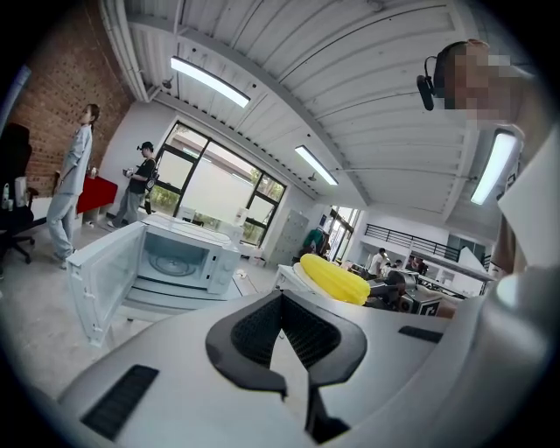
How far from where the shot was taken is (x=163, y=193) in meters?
2.453

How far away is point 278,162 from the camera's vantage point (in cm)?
349.8

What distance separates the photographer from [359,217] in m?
6.029

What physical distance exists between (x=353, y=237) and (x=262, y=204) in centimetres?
483.8

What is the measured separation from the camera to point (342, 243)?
6.176 metres

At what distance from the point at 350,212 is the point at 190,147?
21.280ft

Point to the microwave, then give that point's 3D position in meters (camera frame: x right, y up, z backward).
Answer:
(182, 260), at (-0.564, -0.201, -0.658)

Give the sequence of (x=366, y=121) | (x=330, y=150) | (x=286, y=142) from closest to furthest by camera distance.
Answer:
(x=366, y=121) < (x=330, y=150) < (x=286, y=142)

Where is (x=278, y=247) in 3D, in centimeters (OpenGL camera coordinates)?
(-2.5, -63.0, -384.9)

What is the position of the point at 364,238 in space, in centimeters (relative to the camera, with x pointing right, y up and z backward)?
(466.7, -69.6, -655.0)

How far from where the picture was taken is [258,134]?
8.298 feet

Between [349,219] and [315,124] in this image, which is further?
[349,219]

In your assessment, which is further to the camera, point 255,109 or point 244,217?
point 244,217

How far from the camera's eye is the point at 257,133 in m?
2.513

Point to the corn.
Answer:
(334, 278)

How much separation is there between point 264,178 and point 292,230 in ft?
5.910

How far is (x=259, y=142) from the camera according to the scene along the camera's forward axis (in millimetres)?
2833

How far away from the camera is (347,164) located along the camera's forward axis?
2305 mm

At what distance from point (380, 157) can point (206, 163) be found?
3.664 metres
